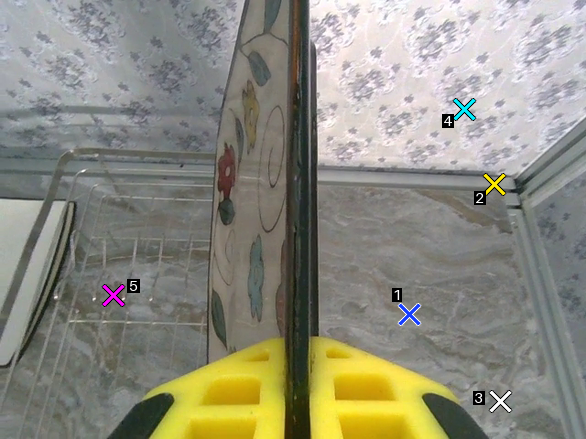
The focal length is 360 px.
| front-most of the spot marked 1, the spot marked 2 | The spot marked 1 |
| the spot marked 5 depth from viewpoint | 46.5 centimetres |
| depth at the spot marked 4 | 45.4 centimetres |
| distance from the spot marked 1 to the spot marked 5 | 39.0 centimetres |
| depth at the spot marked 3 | 43.3 centimetres |
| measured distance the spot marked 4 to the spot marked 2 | 18.9 centimetres |
